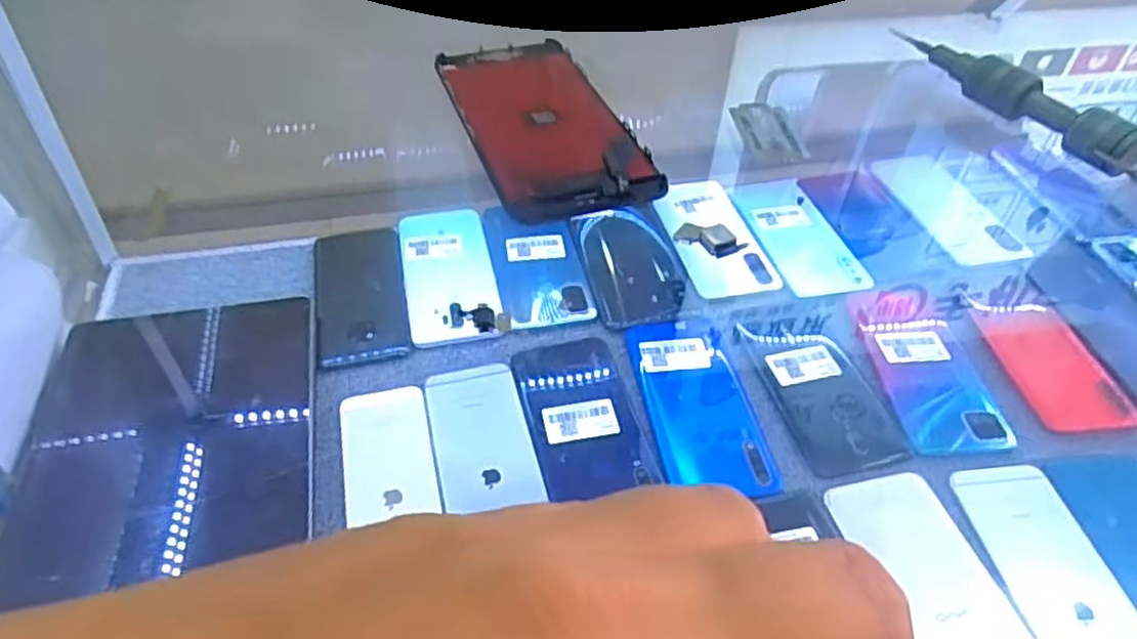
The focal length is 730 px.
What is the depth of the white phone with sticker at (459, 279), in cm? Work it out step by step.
Endpoints: (441, 212), (459, 341)
Physical size ≈ 11.1 cm
Size in pixels = √((459 - 441)² + (341 - 212)²) = 130 px
Distance from the camera = focal length × physical size / size in pixels = 730 × 11.1 / 130 = 62.3 cm
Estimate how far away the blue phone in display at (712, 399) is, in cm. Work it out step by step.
Endpoints: (684, 321), (748, 496)
Physical size ≈ 13.7 cm
Size in pixels = √((748 - 684)² + (496 - 321)²) = 186 px
Distance from the camera = focal length × physical size / size in pixels = 730 × 13.7 / 186 = 53.8 cm
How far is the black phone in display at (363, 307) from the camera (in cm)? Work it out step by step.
Endpoints: (362, 231), (362, 364)
Physical size ≈ 11.1 cm
Size in pixels = 364 - 231 = 133 px
Distance from the camera = focal length × physical size / size in pixels = 730 × 11.1 / 133 = 60.9 cm
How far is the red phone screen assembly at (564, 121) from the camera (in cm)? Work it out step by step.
Endpoints: (436, 56), (665, 193)
Physical size ≈ 10.1 cm
Size in pixels = √((665 - 436)² + (193 - 56)²) = 267 px
Distance from the camera = focal length × physical size / size in pixels = 730 × 10.1 / 267 = 27.6 cm
